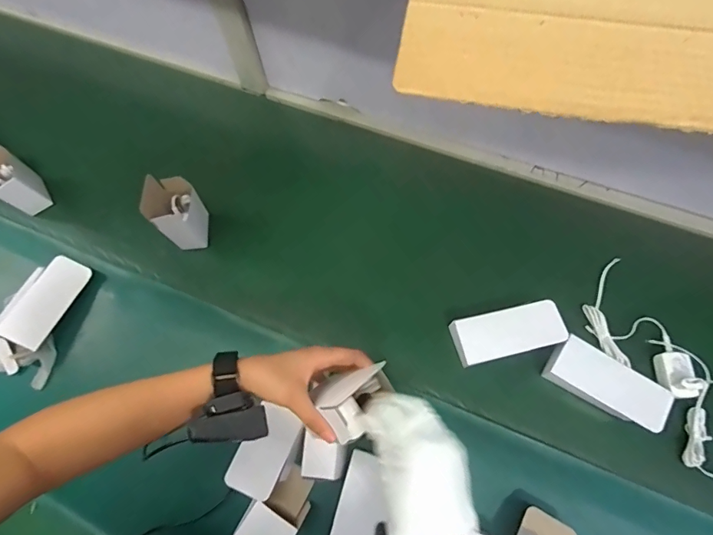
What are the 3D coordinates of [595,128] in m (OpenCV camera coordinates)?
(0.371, -0.215, 0.679)

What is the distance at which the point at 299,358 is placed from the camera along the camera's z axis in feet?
1.414

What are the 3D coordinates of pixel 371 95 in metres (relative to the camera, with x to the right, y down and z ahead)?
(0.027, -0.306, 0.771)

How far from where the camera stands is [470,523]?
316 mm

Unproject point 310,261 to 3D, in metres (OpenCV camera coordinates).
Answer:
(-0.089, -0.012, 0.822)

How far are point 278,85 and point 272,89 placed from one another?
0.051 ft

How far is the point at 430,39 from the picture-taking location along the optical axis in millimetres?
260

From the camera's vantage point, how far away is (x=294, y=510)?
1.819ft

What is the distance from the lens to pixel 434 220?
81.1 centimetres

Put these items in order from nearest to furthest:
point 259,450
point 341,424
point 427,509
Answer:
point 427,509 → point 341,424 → point 259,450

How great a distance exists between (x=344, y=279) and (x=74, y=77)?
37.14 inches

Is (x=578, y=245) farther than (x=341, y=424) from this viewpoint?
Yes

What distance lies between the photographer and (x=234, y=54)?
2.575 ft

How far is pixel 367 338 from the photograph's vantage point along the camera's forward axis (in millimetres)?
794

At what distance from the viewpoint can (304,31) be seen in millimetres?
701

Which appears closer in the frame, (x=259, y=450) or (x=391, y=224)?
(x=259, y=450)

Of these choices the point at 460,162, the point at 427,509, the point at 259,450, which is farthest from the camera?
the point at 460,162

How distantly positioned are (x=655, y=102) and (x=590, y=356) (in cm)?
44.9

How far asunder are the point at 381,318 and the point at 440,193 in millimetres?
259

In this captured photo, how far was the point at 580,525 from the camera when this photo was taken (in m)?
0.569

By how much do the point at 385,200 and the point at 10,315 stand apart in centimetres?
64.4

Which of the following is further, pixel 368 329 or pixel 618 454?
pixel 368 329

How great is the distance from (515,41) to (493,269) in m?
0.574
